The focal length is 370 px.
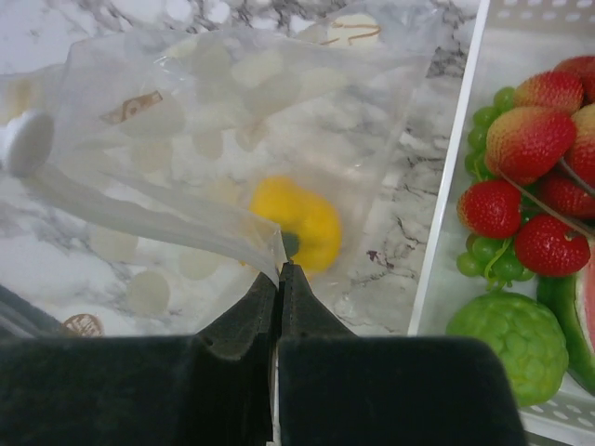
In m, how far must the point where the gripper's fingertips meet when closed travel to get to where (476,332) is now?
0.158

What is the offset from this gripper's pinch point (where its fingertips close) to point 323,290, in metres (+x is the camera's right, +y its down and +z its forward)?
(0.027, 0.037, 0.171)

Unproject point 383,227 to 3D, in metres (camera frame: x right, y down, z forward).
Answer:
(0.070, 0.001, 0.307)

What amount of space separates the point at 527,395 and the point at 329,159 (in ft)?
0.712

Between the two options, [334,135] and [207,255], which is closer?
[334,135]

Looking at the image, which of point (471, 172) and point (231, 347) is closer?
point (231, 347)

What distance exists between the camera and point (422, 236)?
0.984 feet

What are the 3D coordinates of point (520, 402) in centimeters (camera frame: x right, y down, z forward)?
(13.7, 11.0, 22.4)

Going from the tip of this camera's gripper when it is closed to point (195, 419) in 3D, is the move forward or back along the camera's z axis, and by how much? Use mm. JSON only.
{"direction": "back", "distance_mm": 111}

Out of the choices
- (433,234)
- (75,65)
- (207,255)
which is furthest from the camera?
(75,65)

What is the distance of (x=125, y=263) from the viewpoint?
14.60 inches

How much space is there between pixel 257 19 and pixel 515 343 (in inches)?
13.06

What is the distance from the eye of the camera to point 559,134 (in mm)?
179

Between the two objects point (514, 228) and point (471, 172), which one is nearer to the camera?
point (514, 228)

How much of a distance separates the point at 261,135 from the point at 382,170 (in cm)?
10.9

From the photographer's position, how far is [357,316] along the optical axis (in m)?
0.314

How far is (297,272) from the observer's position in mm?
130

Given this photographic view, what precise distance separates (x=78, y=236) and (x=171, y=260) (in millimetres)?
115

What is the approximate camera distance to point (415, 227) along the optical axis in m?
0.301

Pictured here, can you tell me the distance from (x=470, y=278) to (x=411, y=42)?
19.9 cm

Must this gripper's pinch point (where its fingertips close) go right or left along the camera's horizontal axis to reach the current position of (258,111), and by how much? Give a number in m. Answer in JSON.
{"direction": "left", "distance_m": 0.031}

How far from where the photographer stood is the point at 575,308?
9.33 inches

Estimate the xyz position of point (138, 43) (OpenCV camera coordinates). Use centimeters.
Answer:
(-16.1, -18.2, 36.0)

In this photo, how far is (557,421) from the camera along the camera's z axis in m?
0.241

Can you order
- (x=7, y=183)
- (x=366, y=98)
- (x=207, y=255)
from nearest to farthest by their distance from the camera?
(x=366, y=98)
(x=207, y=255)
(x=7, y=183)

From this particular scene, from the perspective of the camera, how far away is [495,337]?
227 mm

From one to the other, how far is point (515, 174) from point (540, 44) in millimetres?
149
